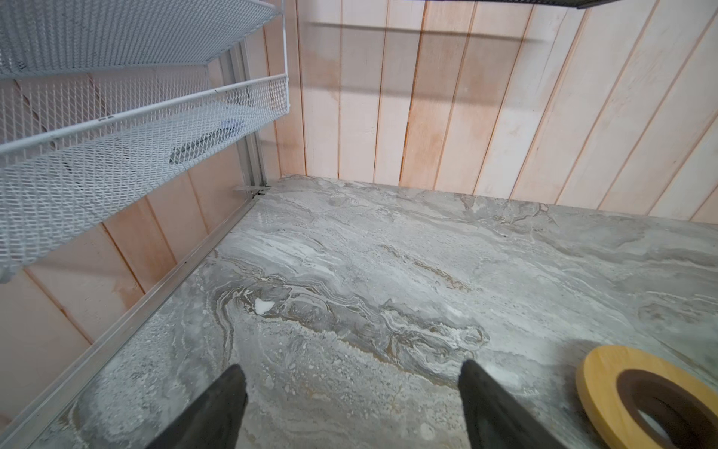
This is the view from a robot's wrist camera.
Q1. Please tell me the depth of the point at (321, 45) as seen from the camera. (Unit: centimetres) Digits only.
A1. 39.8

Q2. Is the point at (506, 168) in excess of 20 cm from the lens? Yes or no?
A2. yes

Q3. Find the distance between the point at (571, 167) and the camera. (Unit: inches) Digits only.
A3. 16.6

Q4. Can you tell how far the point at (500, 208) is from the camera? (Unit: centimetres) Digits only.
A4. 43.6

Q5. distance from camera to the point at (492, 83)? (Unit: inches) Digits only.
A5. 15.1

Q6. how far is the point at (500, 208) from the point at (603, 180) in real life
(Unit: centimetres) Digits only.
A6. 17.2

